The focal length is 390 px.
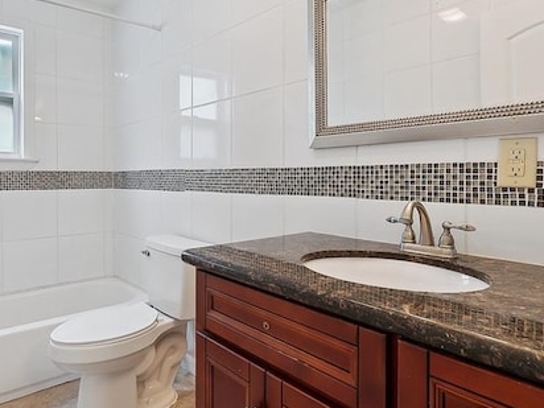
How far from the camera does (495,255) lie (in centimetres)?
109

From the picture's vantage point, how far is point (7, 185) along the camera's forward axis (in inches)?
94.1

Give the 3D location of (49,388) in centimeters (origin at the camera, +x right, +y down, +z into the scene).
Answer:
(-119, 99, 202)

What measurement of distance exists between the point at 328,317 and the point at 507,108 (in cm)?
71

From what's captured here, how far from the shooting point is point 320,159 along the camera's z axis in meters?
1.48

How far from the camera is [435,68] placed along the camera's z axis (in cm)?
117

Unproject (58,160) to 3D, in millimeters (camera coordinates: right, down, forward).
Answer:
(-1526, -311, 2617)

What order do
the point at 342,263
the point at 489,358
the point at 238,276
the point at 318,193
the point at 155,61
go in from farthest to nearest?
the point at 155,61, the point at 318,193, the point at 342,263, the point at 238,276, the point at 489,358

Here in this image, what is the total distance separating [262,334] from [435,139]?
2.45 ft

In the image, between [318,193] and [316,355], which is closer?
[316,355]

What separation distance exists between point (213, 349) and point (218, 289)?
174 mm

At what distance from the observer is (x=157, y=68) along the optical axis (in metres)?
2.35

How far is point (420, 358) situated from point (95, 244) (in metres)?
2.69

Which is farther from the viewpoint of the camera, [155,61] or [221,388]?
[155,61]

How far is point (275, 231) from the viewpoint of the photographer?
5.45 feet

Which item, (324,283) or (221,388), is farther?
(221,388)

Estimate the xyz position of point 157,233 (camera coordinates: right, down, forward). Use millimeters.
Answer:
(-724, 181, 2387)

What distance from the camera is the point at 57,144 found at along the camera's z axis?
2.60 meters

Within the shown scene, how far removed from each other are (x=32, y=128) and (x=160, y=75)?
990 millimetres

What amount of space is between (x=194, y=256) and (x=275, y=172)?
2.16 ft

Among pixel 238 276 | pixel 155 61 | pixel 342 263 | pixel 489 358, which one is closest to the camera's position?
pixel 489 358

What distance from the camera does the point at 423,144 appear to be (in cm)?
122

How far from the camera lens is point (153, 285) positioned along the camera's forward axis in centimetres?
199
